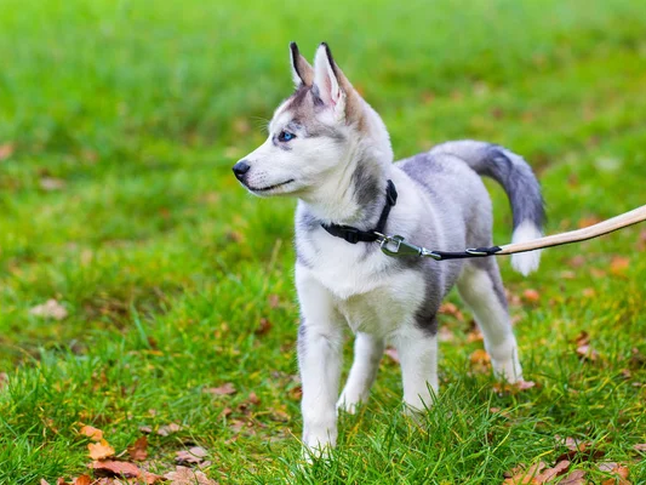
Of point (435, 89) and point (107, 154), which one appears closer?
point (107, 154)

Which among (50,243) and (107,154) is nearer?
(50,243)

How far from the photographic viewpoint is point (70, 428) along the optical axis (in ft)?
11.2

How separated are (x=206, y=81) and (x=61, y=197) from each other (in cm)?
261

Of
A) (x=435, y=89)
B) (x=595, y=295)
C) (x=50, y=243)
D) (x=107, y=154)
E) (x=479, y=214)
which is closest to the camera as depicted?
(x=479, y=214)

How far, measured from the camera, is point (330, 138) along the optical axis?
3.14 meters

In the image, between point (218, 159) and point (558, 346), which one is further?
point (218, 159)

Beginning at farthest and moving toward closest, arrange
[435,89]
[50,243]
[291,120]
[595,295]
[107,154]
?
1. [435,89]
2. [107,154]
3. [50,243]
4. [595,295]
5. [291,120]

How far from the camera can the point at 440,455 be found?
282cm

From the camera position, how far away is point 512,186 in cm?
384

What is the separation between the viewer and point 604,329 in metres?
4.22

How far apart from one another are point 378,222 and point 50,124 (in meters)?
5.24

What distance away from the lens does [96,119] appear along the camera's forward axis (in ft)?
25.8

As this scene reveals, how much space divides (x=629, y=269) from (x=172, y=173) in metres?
3.97

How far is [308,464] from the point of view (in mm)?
2812

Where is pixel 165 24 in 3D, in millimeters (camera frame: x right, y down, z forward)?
(-1885, -2603, 9933)

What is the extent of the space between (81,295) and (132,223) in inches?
64.4

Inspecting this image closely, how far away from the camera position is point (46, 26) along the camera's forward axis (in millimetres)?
9209

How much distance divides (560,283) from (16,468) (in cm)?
362

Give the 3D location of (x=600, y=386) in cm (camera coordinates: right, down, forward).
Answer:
(118, 61, 356)

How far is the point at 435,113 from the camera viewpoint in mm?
8842

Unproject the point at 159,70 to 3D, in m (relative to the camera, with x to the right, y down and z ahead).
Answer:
(-1.73, -1.82, 8.79)

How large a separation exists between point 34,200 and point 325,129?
415 cm
